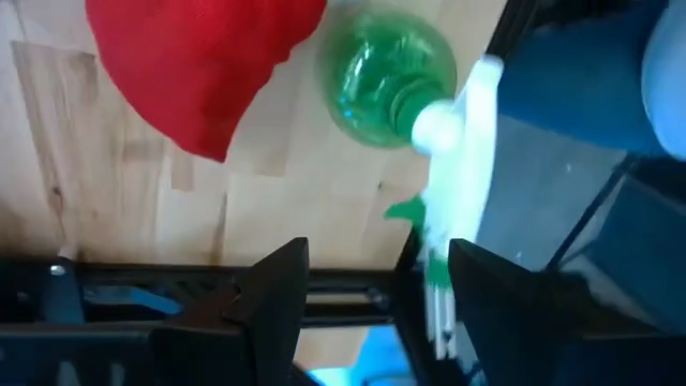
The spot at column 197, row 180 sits 27.9 cm from the camera.
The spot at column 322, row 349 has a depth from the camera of 41.8 cm.
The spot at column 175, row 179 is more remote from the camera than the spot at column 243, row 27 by 9.0 cm.
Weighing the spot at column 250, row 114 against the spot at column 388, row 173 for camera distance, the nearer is the spot at column 250, row 114.
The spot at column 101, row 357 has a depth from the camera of 3.5 cm.
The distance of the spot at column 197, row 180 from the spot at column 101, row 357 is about 26.3 cm.
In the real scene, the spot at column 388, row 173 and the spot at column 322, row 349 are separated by 23.8 cm, point to point.
